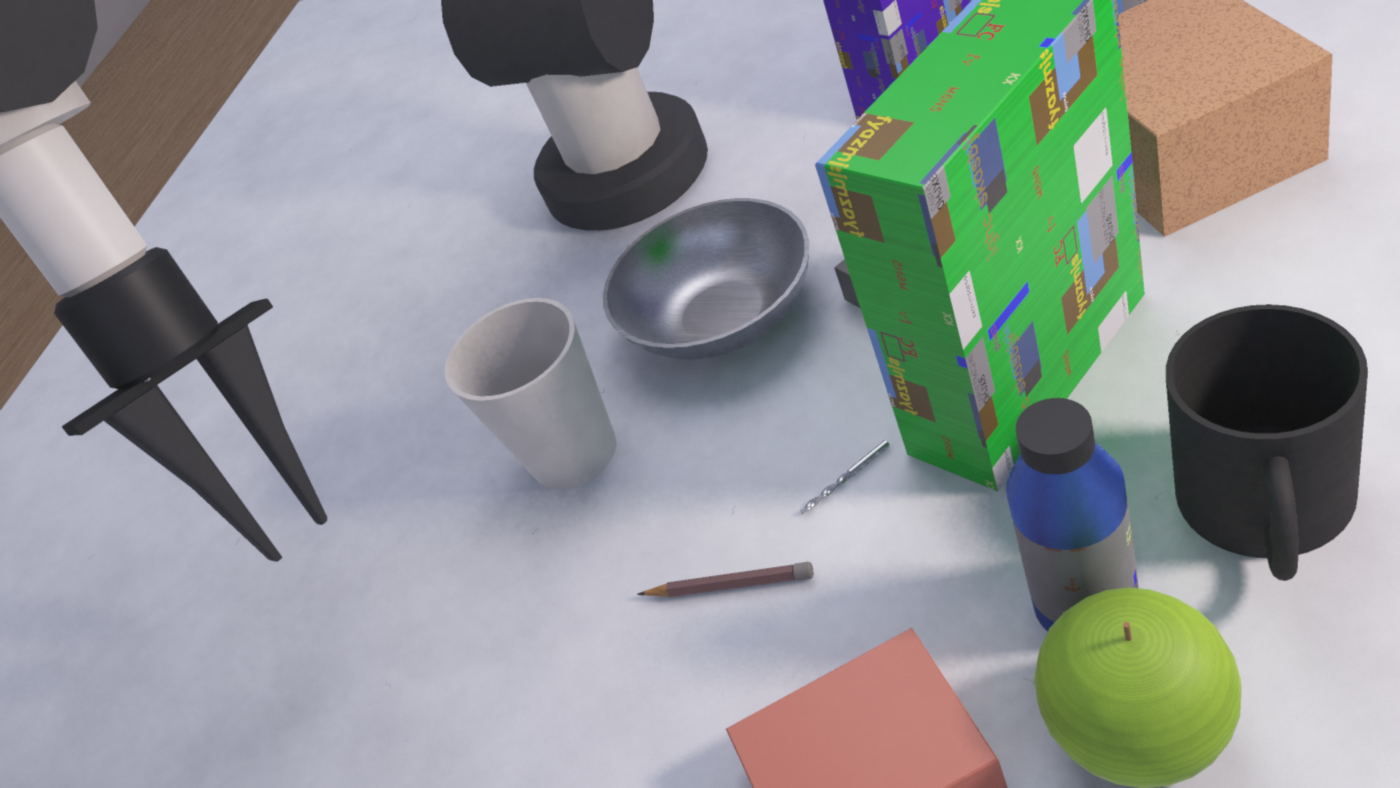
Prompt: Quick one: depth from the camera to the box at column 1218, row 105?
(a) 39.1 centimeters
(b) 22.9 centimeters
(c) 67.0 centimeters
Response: c

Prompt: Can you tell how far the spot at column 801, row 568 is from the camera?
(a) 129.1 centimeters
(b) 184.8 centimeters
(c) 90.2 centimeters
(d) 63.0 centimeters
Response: d

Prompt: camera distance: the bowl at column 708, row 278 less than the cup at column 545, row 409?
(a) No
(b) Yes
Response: a

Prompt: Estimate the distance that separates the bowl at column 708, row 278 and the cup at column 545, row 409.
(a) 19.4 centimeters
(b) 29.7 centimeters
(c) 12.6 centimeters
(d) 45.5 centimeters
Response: a

